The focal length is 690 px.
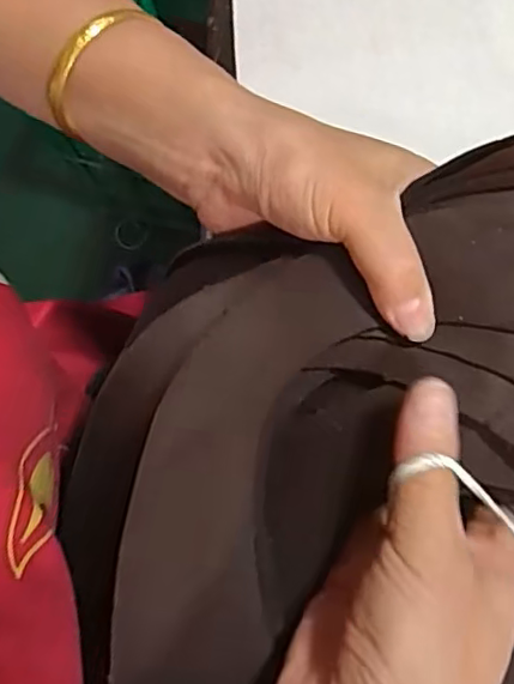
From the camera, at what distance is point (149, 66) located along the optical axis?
275mm

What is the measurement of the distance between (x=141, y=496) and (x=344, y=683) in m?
0.093

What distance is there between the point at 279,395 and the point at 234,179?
84 mm

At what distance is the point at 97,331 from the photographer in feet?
1.588

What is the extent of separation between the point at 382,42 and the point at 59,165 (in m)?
0.813

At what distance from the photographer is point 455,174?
255 millimetres

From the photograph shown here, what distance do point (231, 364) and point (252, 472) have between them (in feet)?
0.127

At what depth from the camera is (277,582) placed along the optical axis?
277mm

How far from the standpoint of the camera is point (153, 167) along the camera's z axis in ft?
0.945

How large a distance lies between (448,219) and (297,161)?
62 millimetres

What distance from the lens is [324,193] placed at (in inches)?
9.70

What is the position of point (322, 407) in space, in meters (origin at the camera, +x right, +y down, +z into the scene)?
(0.027, 0.022, 0.272)

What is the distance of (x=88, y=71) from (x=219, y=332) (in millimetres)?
122

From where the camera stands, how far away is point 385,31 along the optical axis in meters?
0.427

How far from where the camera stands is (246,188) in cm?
26.4

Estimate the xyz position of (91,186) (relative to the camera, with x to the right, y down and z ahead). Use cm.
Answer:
(-26.2, -26.4, 115.9)

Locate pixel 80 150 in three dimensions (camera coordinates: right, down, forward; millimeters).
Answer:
(-270, -308, 1103)

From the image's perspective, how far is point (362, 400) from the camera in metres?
0.267
